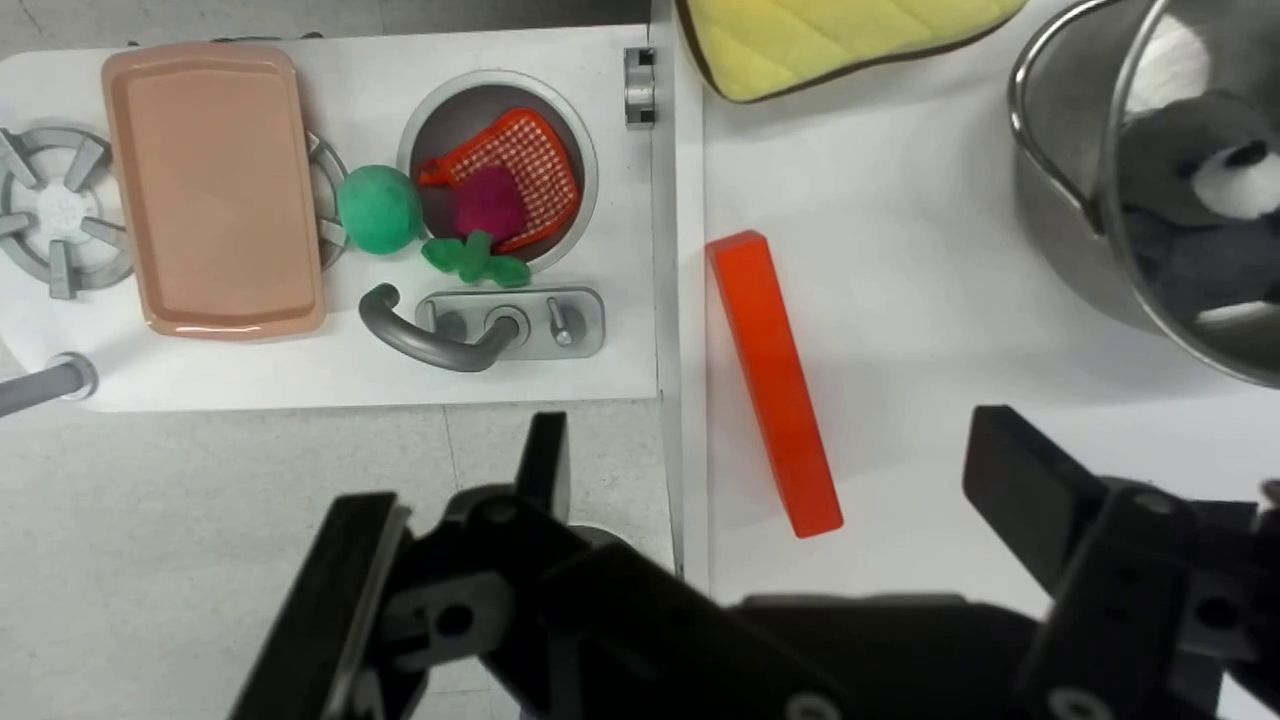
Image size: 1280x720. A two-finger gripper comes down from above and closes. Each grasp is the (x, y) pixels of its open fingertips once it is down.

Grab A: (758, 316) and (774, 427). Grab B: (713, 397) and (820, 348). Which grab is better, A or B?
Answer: B

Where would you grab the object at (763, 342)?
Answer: [[712, 395], [826, 361]]

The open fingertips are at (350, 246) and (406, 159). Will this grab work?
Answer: Yes

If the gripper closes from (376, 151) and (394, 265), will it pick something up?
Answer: No

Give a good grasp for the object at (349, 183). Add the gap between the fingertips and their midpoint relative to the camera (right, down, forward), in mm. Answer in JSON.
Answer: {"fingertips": [[331, 217], [440, 199]], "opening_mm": 87, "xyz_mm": [-197, -118, 574]}

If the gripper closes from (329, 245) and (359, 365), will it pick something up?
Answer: No

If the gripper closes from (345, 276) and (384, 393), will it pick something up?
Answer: No

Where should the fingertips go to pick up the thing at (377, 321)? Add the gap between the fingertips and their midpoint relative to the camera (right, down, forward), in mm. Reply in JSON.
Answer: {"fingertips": [[421, 300], [421, 367]], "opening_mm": 46, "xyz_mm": [-144, -17, 488]}

